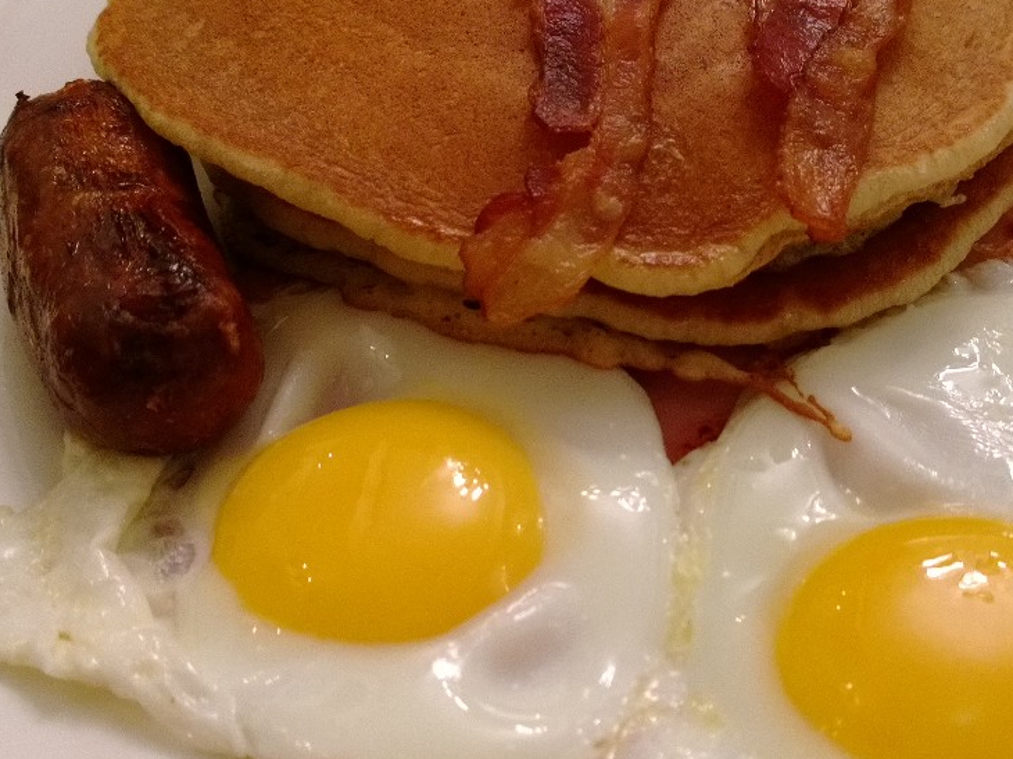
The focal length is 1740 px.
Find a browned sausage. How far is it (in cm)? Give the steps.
Position in the image: (118, 276)
Edges: (46, 95), (190, 448)
Size in the image = sqrt((190 - 46)^2 + (448 - 95)^2) = 381 px
Physical size ≈ 5.0 cm
Distance from the camera = focal length * physical size / size in the image = 1740 * 5.0 / 381 = 22.8 cm
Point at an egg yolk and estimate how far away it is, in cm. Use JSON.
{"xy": [959, 652], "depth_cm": 21.0}
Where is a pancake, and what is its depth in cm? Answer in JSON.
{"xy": [436, 38], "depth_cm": 26.2}
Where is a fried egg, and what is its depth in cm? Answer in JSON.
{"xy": [347, 572], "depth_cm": 21.8}
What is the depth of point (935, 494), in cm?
23.1
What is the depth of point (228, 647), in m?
0.22
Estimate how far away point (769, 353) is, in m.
0.25
